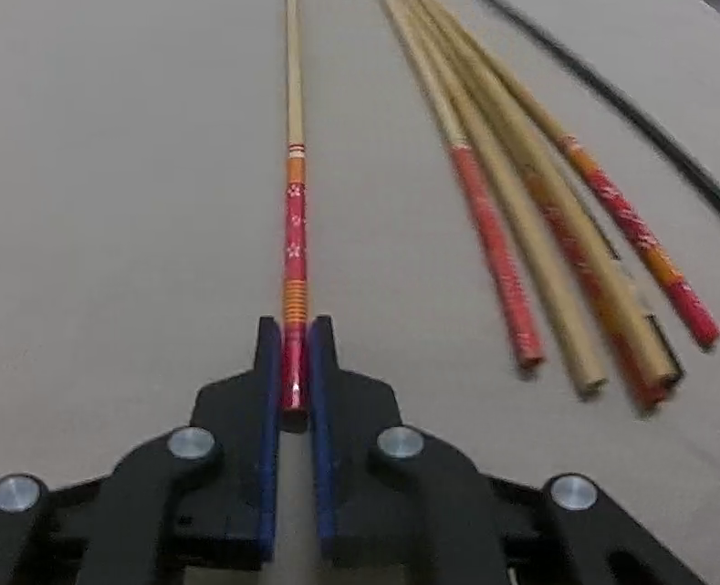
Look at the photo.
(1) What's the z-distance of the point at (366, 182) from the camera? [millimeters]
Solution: The camera is 172 millimeters from the point at (366, 182).
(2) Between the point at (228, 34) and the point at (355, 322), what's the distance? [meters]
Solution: They're about 0.159 meters apart.
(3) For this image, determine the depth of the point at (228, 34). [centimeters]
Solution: Around 22.6 centimeters.
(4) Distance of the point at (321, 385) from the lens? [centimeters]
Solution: Its depth is about 9.8 centimeters.
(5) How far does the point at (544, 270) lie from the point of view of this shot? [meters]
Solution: Estimated at 0.151 meters.
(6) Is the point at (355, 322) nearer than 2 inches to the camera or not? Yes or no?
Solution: no
